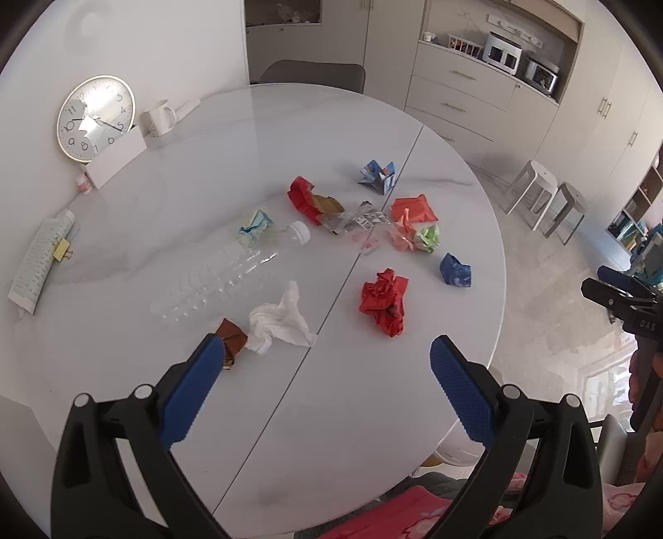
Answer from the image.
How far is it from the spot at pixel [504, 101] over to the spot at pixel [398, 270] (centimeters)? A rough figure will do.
197 centimeters or so.
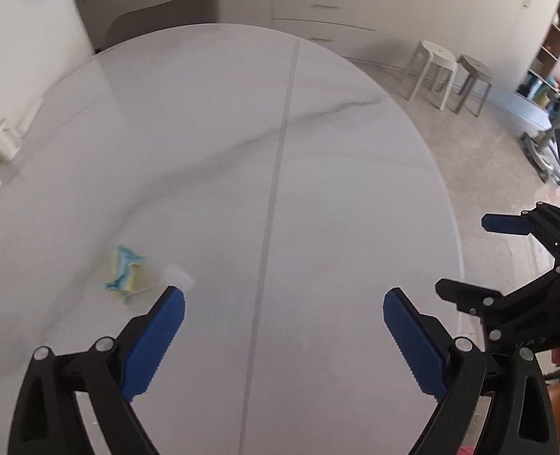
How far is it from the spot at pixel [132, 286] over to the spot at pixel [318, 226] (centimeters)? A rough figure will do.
23 centimeters or so.
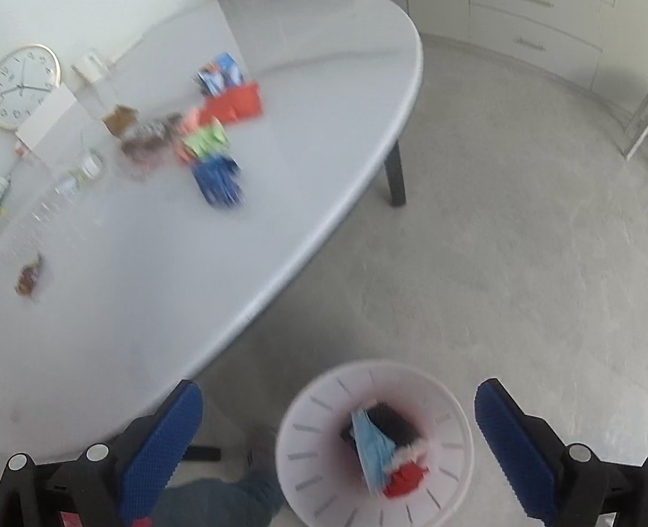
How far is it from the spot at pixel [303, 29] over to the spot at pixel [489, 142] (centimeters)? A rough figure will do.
104 centimeters or so.
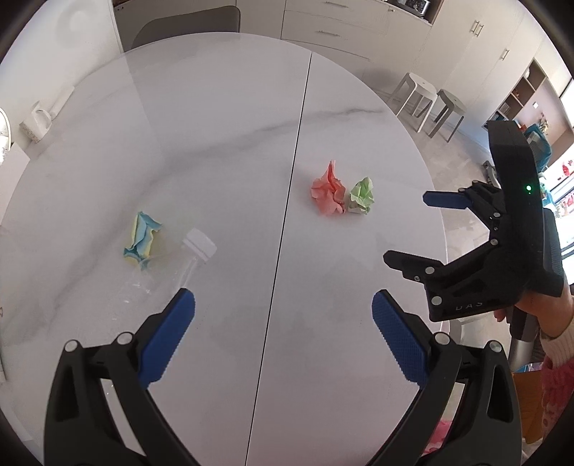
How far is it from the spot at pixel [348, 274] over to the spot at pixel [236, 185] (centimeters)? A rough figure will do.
18 centimeters or so.
